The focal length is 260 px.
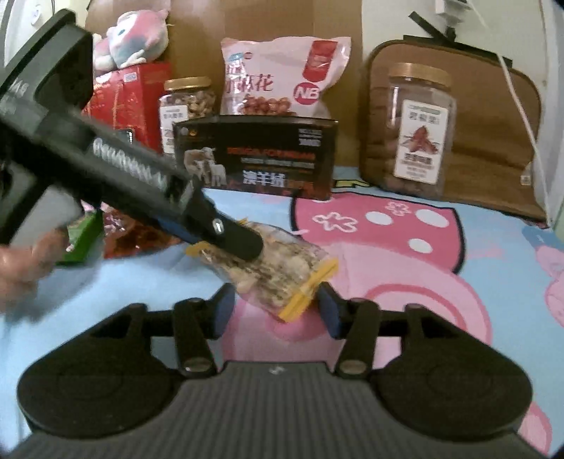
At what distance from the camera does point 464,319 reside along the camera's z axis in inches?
5.38

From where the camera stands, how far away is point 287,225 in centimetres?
24.4

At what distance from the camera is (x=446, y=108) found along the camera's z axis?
24.4 centimetres

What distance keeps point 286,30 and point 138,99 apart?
0.305m

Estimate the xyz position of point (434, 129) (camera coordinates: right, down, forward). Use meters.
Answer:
(0.192, -0.119, 0.260)

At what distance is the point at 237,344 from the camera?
0.134m

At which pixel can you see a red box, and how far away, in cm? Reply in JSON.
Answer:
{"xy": [130, 95], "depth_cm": 39.9}

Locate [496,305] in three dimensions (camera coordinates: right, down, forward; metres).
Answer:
(0.168, 0.059, 0.141)

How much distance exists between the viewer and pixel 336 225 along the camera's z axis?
0.791 ft

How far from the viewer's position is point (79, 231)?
0.651 ft

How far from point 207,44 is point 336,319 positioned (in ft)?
1.854

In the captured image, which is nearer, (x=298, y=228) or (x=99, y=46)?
(x=298, y=228)

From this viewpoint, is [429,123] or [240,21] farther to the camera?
[240,21]

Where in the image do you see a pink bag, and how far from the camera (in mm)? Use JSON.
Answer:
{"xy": [282, 78], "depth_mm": 384}

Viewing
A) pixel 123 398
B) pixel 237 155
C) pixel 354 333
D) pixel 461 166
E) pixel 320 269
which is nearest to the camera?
pixel 123 398

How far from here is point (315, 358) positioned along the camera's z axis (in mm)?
126

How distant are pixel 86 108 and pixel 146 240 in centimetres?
47.5

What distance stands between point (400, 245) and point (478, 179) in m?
0.309

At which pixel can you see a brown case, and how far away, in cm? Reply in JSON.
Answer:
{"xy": [493, 141], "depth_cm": 34.0}

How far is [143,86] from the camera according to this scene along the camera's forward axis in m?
0.395
